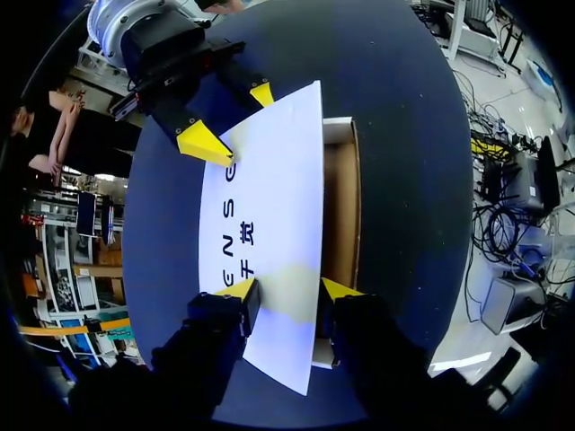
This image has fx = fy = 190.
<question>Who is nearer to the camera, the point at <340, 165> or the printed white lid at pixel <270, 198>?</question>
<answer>the printed white lid at pixel <270, 198></answer>
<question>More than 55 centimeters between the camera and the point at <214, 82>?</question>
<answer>no</answer>
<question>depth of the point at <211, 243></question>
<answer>about 14.0 centimeters</answer>
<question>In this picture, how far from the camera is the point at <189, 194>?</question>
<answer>about 24.4 centimeters</answer>
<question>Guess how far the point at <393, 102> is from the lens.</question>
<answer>about 14.5 centimeters</answer>
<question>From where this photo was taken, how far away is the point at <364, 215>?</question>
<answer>about 15.1 centimeters</answer>
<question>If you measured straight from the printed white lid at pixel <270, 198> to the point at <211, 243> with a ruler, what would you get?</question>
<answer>about 7.0 centimeters</answer>
